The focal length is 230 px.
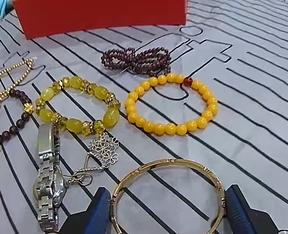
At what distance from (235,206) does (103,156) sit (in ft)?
0.28

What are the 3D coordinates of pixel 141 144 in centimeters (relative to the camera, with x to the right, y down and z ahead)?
(-0.2, 1.8, 15.4)

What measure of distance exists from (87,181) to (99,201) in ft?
0.13

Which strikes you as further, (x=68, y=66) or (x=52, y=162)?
(x=68, y=66)

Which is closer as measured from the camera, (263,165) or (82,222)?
(82,222)

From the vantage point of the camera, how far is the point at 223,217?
0.11 meters

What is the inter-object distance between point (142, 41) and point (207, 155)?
14.8 centimetres

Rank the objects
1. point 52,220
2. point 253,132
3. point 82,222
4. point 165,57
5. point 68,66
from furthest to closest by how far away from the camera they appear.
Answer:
1. point 68,66
2. point 165,57
3. point 253,132
4. point 52,220
5. point 82,222

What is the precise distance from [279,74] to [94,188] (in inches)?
6.86

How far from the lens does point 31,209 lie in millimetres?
131

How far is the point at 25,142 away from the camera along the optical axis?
17.1 centimetres

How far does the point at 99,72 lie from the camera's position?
21.3 cm

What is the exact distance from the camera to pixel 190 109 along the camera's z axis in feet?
0.55

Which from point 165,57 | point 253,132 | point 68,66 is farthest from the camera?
point 68,66

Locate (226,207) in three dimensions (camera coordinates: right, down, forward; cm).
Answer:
(4.4, 4.9, 11.4)

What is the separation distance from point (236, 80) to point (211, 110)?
0.146ft

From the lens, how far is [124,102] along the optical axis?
182 millimetres

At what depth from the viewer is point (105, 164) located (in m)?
0.15

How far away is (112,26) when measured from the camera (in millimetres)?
278

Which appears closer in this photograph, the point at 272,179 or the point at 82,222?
the point at 82,222

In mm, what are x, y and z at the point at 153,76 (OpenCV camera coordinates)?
(8, -34, 196)

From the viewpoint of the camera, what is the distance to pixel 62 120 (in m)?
0.17

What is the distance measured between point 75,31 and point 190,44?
15.3cm
